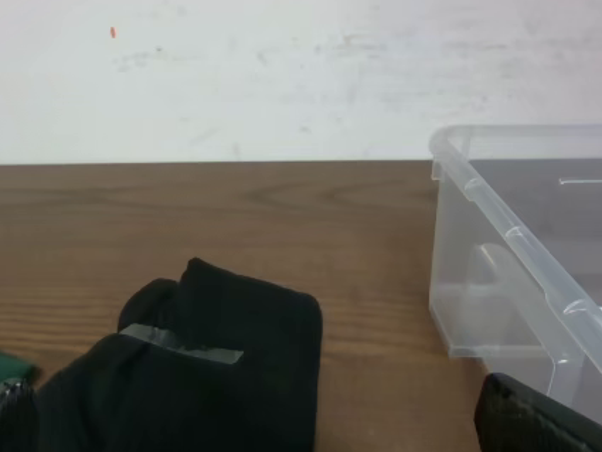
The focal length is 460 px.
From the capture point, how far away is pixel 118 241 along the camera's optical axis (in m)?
0.45

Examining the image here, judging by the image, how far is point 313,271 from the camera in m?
0.41

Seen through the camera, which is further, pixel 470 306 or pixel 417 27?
pixel 417 27

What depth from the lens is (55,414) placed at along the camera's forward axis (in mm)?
217

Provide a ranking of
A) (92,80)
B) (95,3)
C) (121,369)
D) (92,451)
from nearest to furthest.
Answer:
(92,451) < (121,369) < (95,3) < (92,80)

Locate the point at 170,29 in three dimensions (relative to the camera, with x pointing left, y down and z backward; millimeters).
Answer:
(156, -235, -538)

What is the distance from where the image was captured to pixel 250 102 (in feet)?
1.92

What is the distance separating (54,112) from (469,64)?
0.53 meters

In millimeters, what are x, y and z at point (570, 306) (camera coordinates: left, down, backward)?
(-95, 29, -174)

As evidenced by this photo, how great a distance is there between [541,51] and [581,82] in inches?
2.63

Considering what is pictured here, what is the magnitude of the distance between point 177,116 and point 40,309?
32.1cm

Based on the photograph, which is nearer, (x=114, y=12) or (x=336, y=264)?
(x=336, y=264)

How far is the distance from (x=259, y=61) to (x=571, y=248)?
384 mm

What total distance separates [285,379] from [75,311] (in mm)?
201

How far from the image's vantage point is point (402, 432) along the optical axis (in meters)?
0.28

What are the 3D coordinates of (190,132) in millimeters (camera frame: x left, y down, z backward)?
(147, -124, -601)

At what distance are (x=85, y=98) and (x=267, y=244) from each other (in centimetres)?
33.0

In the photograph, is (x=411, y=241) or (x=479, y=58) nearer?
(x=411, y=241)

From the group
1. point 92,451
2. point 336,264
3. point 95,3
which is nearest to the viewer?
point 92,451

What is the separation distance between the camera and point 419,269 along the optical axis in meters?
0.42

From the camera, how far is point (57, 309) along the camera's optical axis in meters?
0.36

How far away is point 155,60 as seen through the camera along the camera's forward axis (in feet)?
1.82

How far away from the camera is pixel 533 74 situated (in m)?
0.58
